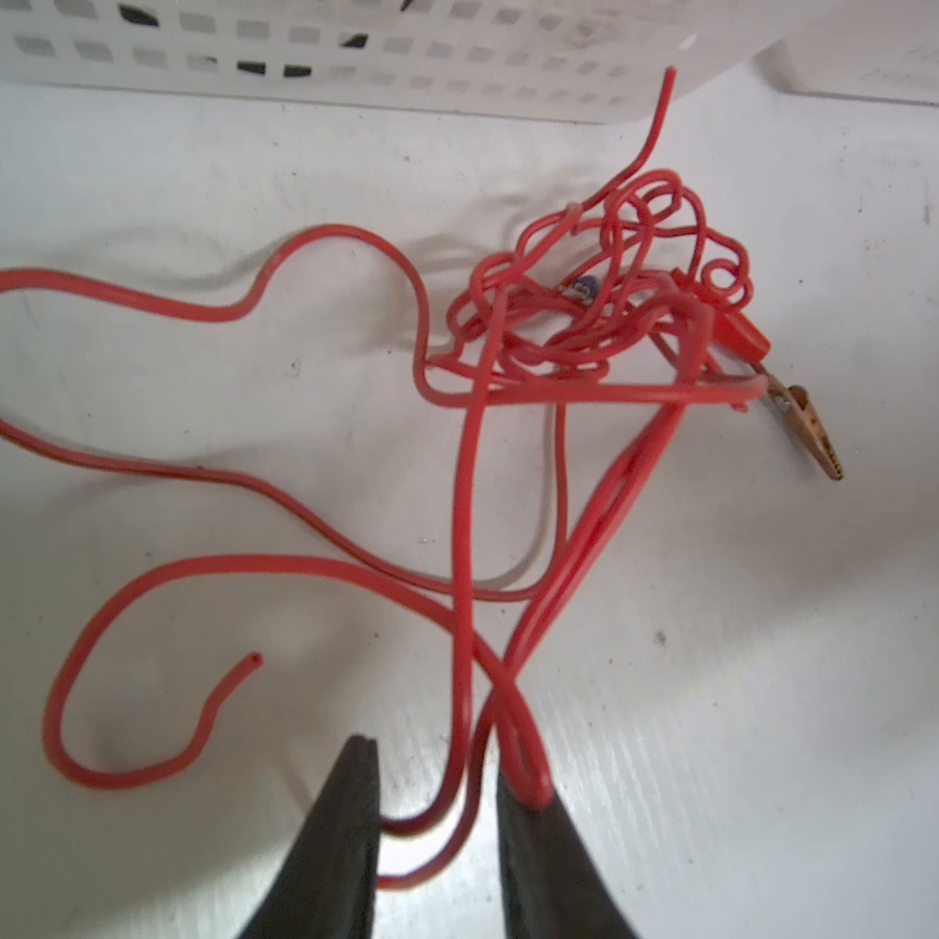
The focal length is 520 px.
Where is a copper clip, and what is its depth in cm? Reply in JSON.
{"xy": [789, 399], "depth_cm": 18.7}
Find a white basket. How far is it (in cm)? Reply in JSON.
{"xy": [560, 60], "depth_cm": 13.1}
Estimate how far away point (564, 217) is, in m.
0.15
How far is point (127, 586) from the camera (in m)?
0.12
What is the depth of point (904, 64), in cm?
19.1
